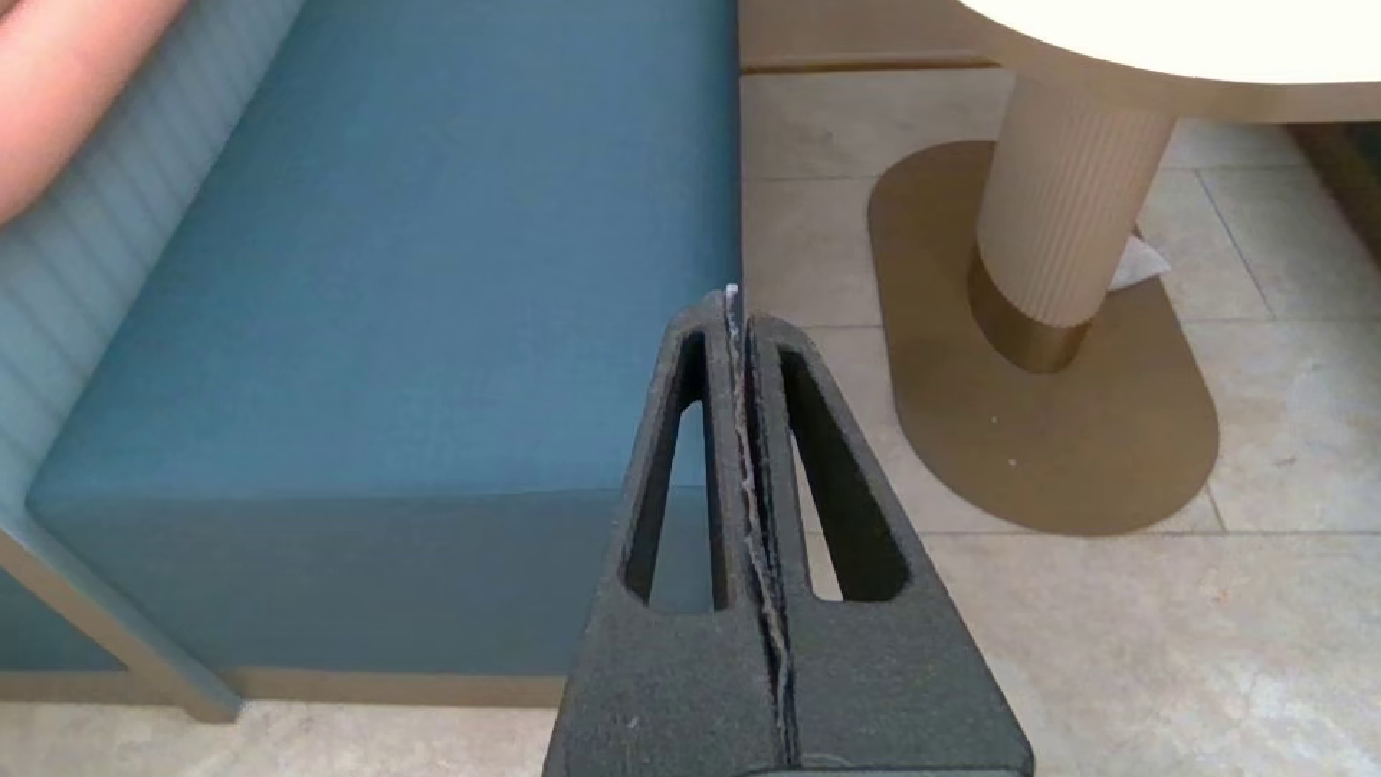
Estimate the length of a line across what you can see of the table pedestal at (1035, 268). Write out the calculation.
True span ~ 48.1 cm
Opposite edges: (1012, 101), (1073, 533)
Apparent span = sqrt((1073 - 1012)**2 + (533 - 101)**2) = 436 px
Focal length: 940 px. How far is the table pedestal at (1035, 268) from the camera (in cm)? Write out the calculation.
Depth = focal length * true span / apparent span = 940 * 48.1 / 436 = 103.7 cm
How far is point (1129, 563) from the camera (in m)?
1.000
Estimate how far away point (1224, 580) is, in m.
0.982
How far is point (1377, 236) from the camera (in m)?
1.248
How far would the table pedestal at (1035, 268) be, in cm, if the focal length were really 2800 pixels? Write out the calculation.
Depth = focal length * true span / apparent span = 2800 * 48.1 / 436 = 308.9 cm
